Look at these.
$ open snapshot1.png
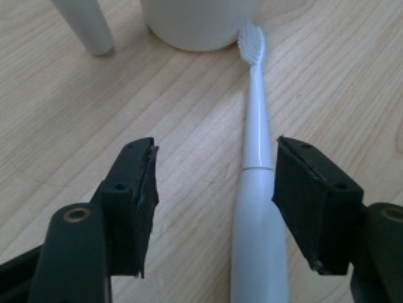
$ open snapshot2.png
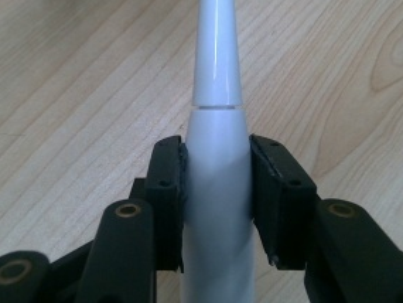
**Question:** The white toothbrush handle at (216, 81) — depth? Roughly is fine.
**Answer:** 9 centimeters

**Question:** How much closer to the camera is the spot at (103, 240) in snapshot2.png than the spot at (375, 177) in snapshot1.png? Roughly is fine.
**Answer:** 10 centimeters

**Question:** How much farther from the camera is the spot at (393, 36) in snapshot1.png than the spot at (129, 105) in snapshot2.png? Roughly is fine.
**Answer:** 4 centimeters

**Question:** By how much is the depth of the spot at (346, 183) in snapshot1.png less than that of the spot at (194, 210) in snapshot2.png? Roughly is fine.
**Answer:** 2 centimeters

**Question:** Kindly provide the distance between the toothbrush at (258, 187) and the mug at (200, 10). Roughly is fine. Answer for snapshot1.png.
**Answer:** 9 centimeters

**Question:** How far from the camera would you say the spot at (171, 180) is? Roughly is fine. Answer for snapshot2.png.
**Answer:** 8 centimeters

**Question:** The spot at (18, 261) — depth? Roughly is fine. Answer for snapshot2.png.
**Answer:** 6 centimeters

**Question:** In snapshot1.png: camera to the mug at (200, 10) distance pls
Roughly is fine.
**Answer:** 14 centimeters

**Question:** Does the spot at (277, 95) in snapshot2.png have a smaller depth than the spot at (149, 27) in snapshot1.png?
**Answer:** yes

